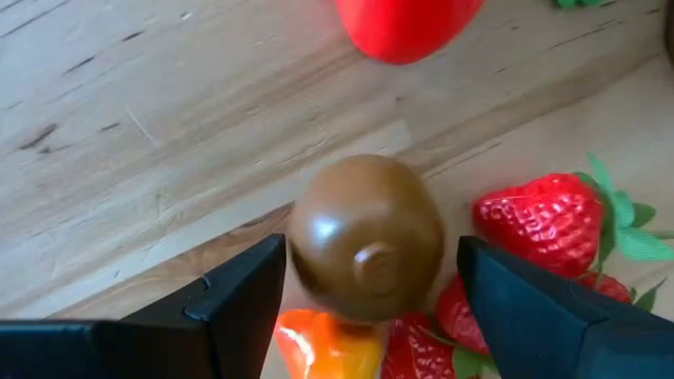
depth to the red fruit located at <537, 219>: 9.7 cm
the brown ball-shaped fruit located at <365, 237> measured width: 4.3 cm
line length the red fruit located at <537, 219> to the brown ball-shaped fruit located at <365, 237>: 5.1 cm
